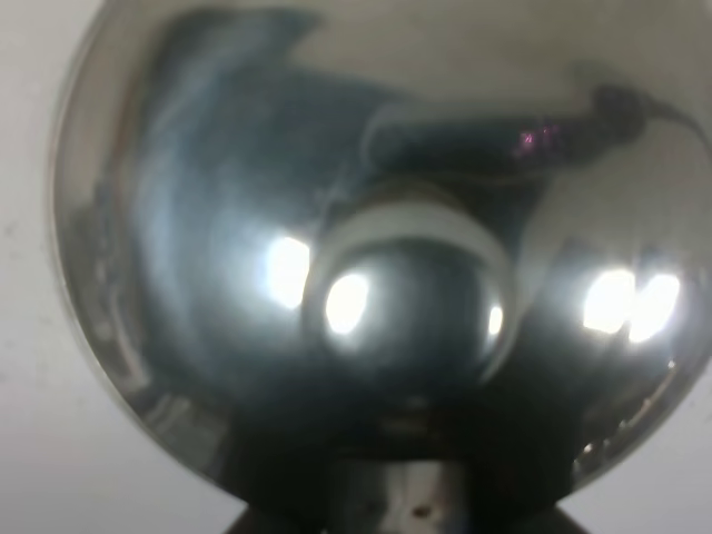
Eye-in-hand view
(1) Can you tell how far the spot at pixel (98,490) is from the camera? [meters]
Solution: Close to 0.250 m.
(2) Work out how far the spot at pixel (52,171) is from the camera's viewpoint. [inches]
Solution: It's roughly 8.7 in from the lens.
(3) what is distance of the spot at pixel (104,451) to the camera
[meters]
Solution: That's 0.247 m.
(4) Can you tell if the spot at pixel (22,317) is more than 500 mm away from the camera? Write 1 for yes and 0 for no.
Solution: 0
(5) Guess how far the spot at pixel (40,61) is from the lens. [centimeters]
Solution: Maybe 21.6 cm.
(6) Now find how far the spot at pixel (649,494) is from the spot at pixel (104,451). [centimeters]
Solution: About 20.0 cm.
